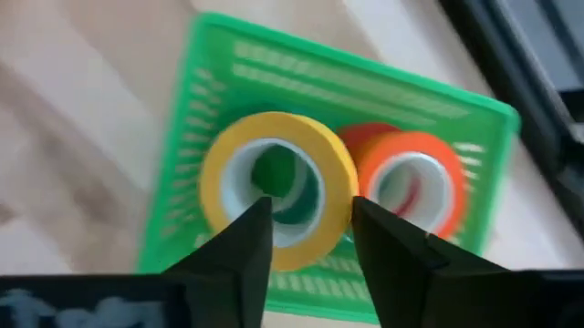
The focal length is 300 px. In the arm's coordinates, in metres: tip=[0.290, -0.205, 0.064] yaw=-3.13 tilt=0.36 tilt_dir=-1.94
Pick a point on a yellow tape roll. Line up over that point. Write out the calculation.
Yellow tape roll: pixel (277, 186)
Where the gripper would land: (319, 213)
Gap right in the image ≈ -0.011 m
Gap up in the image ≈ 0.005 m
Image right, in the arm's axes = (cos(yaw), sin(yaw)) = (cos(-3.13), sin(-3.13)) = (-1.000, -0.012)
Image up, in the arm's axes = (-sin(yaw), cos(yaw)) = (0.012, -1.000)
Move = gap right × image right + gap up × image up = -0.011 × (-1.000, -0.012) + 0.005 × (0.012, -1.000) = (0.011, -0.005) m
New position = tip + move = (0.290, -0.205) + (0.011, -0.005) = (0.301, -0.210) m
Distance to move = √(0.011² + (-0.005)²) = 0.012 m
Lined up before the move (within 0.02 m)? 0.012 < 0.02, so yes
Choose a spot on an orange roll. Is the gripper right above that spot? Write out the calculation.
Orange roll: pixel (415, 182)
Where the gripper would land: (319, 213)
Gap right in the image ≈ 0.057 m
Gap up in the image ≈ 0.007 m
Image right, in the arm's axes = (cos(yaw), sin(yaw)) = (cos(-3.13), sin(-3.13)) = (-1.000, -0.012)
Image up, in the arm's axes = (-sin(yaw), cos(yaw)) = (0.012, -1.000)
Move = gap right × image right + gap up × image up = 0.057 × (-1.000, -0.012) + 0.007 × (0.012, -1.000) = (-0.057, -0.008) m
New position = tip + move = (0.290, -0.205) + (-0.057, -0.008) = (0.233, -0.213) m
Distance to move = √((-0.057)² + (-0.008)²) = 0.058 m
Lined up (within 0.02 m)? 0.058 ≥ 0.02, so no
